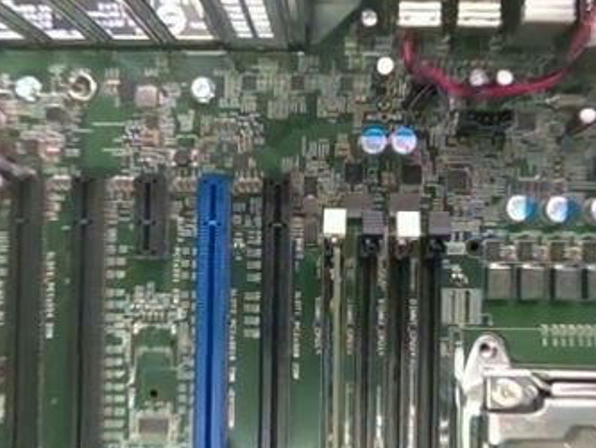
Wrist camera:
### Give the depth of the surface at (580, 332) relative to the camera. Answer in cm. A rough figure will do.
Depth: 22 cm.

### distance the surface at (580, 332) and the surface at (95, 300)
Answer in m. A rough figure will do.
Estimated: 0.16 m.

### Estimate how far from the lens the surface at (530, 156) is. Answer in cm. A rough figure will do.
23 cm or so.

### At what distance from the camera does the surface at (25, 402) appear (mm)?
Its depth is about 230 mm.

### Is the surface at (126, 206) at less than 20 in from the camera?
Yes.

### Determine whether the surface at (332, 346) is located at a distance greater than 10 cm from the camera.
Yes.

